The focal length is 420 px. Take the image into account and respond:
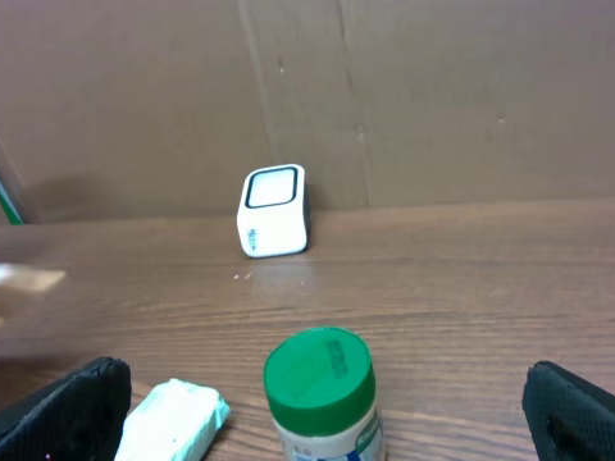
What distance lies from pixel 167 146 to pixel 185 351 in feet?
1.424

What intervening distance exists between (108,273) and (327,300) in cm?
35.7

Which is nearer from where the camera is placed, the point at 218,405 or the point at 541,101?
the point at 218,405

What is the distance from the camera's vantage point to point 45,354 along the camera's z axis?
463 millimetres

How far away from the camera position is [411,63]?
534 mm

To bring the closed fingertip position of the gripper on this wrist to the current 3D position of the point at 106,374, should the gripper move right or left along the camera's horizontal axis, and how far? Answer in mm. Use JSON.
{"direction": "left", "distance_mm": 46}

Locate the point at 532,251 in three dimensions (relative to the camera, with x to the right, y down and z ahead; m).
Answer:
(0.250, 0.023, 0.447)

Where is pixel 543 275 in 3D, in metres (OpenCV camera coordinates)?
(0.238, 0.046, 0.404)

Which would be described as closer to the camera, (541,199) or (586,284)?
(586,284)

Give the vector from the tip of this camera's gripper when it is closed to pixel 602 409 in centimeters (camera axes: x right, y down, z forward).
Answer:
(4.5, -0.4, -2.8)

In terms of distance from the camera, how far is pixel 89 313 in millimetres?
525

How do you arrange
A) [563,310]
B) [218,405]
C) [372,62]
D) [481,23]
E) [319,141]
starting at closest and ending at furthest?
[218,405], [563,310], [481,23], [372,62], [319,141]

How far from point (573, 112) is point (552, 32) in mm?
98

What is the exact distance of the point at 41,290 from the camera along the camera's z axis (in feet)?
2.017

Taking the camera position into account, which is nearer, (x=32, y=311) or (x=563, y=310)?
(x=563, y=310)

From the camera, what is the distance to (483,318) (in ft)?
1.212

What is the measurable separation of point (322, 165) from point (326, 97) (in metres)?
0.103

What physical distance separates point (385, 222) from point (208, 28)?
38.2cm

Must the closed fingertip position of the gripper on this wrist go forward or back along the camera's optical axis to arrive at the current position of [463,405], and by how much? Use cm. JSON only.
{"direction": "forward", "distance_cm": 19.8}

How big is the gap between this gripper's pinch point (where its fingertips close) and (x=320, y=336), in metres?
0.176

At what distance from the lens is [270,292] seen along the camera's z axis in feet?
1.578

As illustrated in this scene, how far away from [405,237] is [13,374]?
46.2 centimetres

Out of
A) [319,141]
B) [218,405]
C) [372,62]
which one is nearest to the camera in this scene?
[218,405]

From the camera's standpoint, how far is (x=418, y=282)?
1.442 feet

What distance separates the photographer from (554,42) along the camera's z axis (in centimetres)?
46.8

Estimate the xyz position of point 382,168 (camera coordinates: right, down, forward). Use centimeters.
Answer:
(11.2, -9.3, 61.3)

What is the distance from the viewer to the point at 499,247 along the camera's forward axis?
1.538 ft
